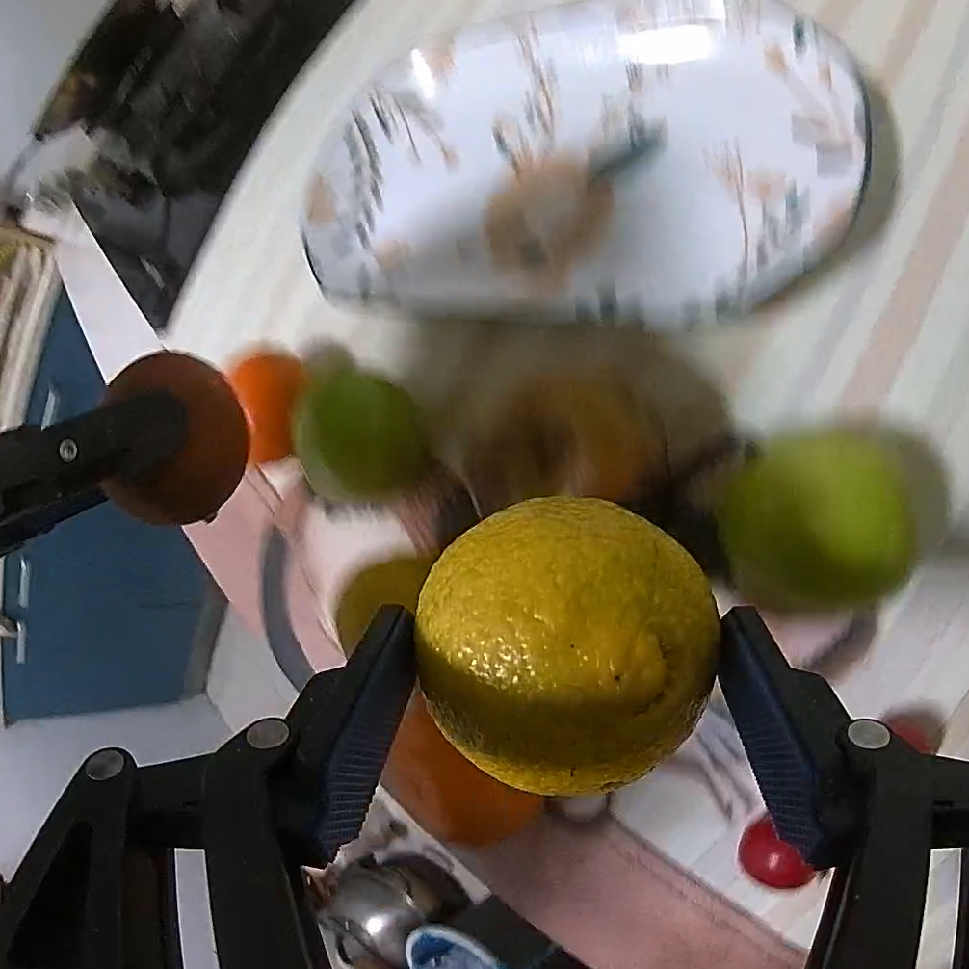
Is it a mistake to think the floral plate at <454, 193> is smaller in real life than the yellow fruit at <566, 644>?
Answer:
yes
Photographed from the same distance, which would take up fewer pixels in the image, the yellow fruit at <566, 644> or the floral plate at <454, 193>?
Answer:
the yellow fruit
